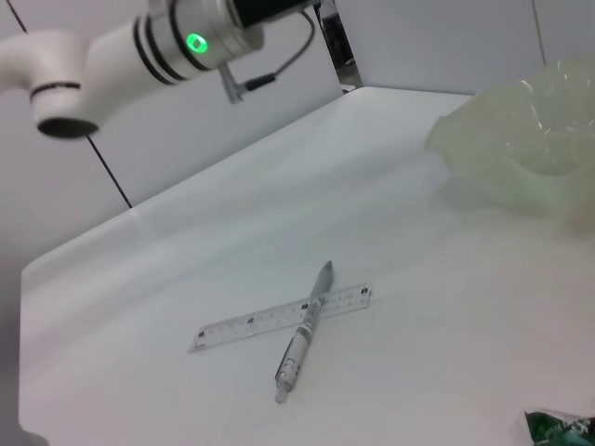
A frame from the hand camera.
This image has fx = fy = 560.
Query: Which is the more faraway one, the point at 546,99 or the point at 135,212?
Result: the point at 135,212
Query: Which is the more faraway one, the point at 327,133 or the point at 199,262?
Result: the point at 327,133
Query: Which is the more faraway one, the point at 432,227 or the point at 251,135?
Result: the point at 251,135
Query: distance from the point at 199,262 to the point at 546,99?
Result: 15.1 inches
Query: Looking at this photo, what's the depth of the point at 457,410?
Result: 12.3 inches
